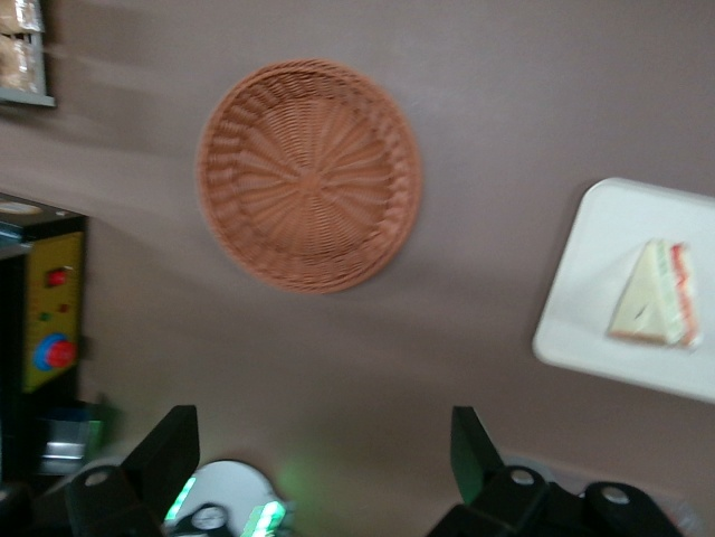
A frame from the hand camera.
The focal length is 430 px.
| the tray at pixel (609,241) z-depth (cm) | 57.9 |
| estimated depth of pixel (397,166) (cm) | 55.9 |
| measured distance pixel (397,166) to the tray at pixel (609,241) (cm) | 30.3 |
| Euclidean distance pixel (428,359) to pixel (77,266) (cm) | 55.3 |
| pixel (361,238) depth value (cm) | 60.2 |
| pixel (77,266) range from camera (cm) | 65.9 |
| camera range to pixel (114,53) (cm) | 59.2 |
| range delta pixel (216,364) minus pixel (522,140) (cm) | 13.9 |
